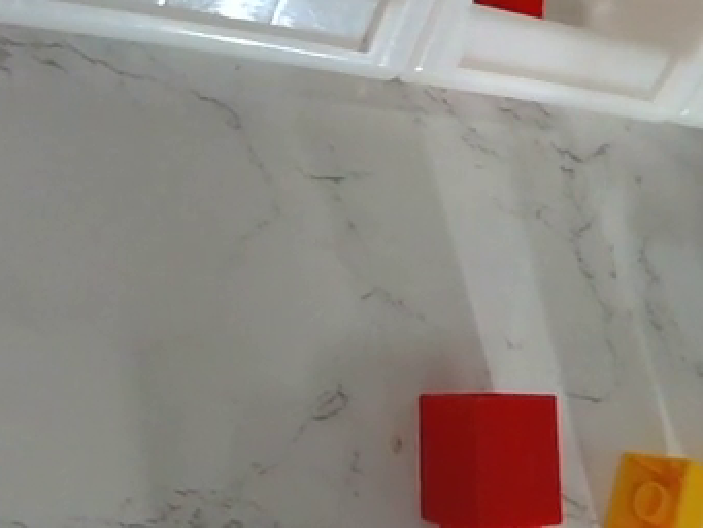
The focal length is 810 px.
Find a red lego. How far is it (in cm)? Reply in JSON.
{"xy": [489, 463], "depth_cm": 23.4}
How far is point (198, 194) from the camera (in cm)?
24.1
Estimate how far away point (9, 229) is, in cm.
21.3
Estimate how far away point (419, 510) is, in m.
0.255
